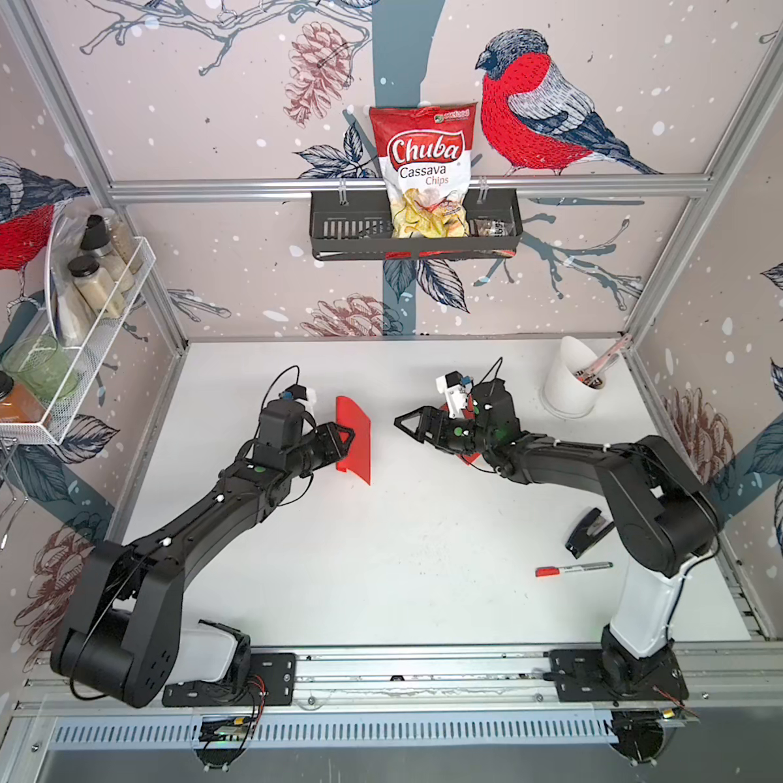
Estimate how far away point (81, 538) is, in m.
0.887
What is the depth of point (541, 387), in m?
1.102
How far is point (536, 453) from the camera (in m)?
0.686
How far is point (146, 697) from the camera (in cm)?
43.2
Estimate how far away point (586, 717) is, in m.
0.716
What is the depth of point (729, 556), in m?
0.924
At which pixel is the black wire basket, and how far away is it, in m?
(345, 225), 0.956 m
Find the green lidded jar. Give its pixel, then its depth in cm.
(37, 359), 72.6 cm
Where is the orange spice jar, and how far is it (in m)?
(2, 399), 0.605 m
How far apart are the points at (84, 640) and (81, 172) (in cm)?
83.4
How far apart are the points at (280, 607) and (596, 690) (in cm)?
52.1
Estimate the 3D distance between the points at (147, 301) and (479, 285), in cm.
81.3
